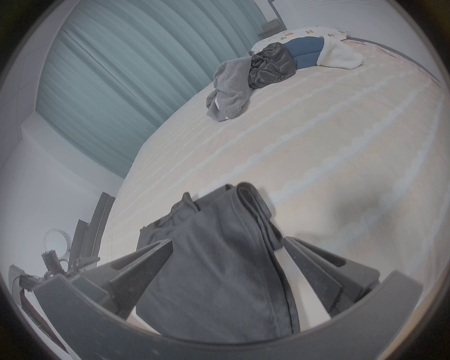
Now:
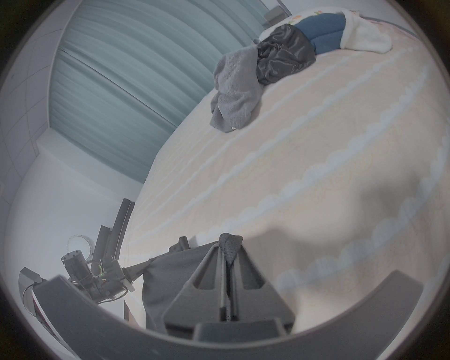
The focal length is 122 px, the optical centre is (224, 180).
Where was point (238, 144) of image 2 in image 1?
[230, 128]
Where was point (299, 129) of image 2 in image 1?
[275, 117]
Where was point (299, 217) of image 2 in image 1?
[274, 162]
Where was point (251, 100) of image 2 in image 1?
[242, 98]
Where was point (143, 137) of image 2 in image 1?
[128, 129]
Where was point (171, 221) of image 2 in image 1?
[168, 191]
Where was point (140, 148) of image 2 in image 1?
[124, 140]
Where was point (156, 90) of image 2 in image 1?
[148, 83]
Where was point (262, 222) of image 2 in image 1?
[250, 169]
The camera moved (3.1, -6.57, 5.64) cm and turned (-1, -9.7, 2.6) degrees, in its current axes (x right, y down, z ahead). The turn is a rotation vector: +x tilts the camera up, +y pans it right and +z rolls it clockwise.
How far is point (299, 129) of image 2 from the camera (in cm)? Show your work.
In image 1: (275, 117)
Lens distortion: too large to triangulate
Depth ≈ 13.4 cm
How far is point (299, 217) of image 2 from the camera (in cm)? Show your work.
In image 1: (274, 162)
Lens distortion: too large to triangulate
Depth ≈ 9.6 cm
